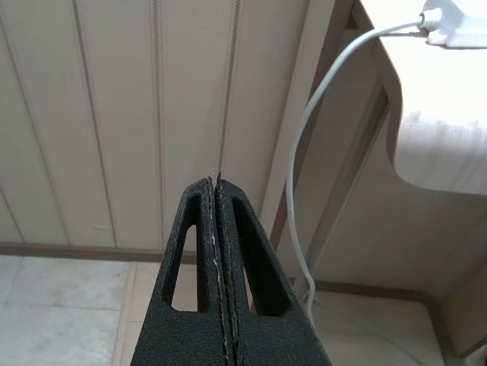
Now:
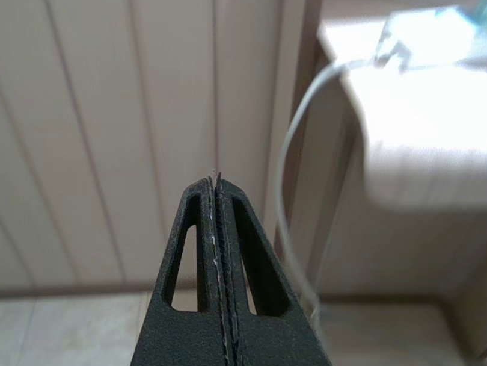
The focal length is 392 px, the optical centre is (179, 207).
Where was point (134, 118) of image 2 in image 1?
[145, 77]
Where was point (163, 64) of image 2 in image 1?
[182, 21]
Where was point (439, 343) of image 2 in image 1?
[422, 340]
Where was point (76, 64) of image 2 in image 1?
[90, 11]
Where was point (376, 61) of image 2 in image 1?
[418, 29]
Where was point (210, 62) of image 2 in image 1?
[231, 25]
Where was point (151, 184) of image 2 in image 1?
[155, 150]
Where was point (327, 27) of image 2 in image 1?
out of view
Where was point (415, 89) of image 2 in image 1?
[457, 64]
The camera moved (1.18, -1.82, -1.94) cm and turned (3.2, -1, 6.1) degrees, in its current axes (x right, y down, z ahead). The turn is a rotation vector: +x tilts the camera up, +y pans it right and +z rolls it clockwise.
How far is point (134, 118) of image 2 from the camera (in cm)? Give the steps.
In image 1: (145, 77)
Lens distortion: small
Corrected for the turn = (145, 77) rotated by (-3.2, 1, -6.1) degrees = (140, 105)
Disparity in y = 105 - 118 = -13 px
Pixels from centre = 105 - 207 = -102 px
Depth = (focal length · move down - pixels from centre · move ahead) / disparity = (392 · (-1.82) - (-102) · (-1.94)) / (-13) = (-713.44 - 197.88) / (-13) = -911.32 / (-13) = 70.1 cm
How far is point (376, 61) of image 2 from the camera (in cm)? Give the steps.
In image 1: (418, 29)
Lens distortion: small
Corrected for the turn = (418, 29) rotated by (-3.2, 1, -6.1) degrees = (402, 29)
Disparity in y = 29 - 61 = -32 px
Pixels from centre = 29 - 207 = -178 px
Depth = (focal length · move down - pixels from centre · move ahead) / disparity = (392 · (-1.82) - (-178) · (-1.94)) / (-32) = (-713.44 - 345.32) / (-32) = -1058.76 / (-32) = 33.1 cm
